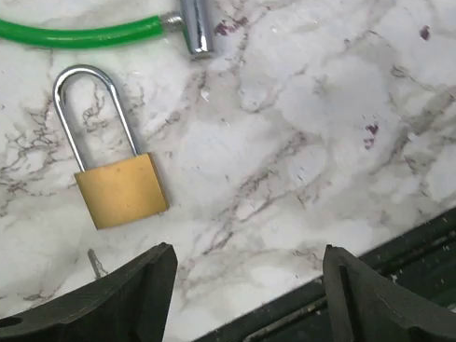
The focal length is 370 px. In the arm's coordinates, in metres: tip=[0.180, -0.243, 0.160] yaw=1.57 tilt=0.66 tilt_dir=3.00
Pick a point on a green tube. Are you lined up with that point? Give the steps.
Green tube: pixel (130, 32)
Going straight down, the gripper lands at: (236, 192)
Gap right in the image ~ -0.069 m
Gap up in the image ~ 0.115 m
Image right, in the arm's axes = (cos(yaw), sin(yaw)) = (cos(1.57), sin(1.57)) = (0.001, 1.000)
Image up, in the arm's axes = (-sin(yaw), cos(yaw)) = (-1.000, 0.001)
Move = gap right * image right + gap up * image up = -0.069 * (0.001, 1.000) + 0.115 * (-1.000, 0.001) = (-0.115, -0.069) m
Goal = tip + move = (0.180, -0.243) + (-0.115, -0.069) = (0.065, -0.312) m
Distance to move = sqrt((-0.115)**2 + (-0.069)**2) = 0.134 m
Lined up (within 0.02 m)? 0.134 >= 0.02, so no
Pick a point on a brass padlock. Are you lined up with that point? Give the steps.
Brass padlock: pixel (122, 192)
Going straight down, the gripper lands at: (236, 192)
Gap right in the image ~ -0.084 m
Gap up in the image ~ 0.005 m
Image right, in the arm's axes = (cos(yaw), sin(yaw)) = (cos(1.57), sin(1.57)) = (0.001, 1.000)
Image up, in the arm's axes = (-sin(yaw), cos(yaw)) = (-1.000, 0.001)
Move = gap right * image right + gap up * image up = -0.084 * (0.001, 1.000) + 0.005 * (-1.000, 0.001) = (-0.005, -0.084) m
Goal = tip + move = (0.180, -0.243) + (-0.005, -0.084) = (0.175, -0.327) m
Distance to move = sqrt((-0.005)**2 + (-0.084)**2) = 0.084 m
Lined up (within 0.02 m)? 0.084 >= 0.02, so no
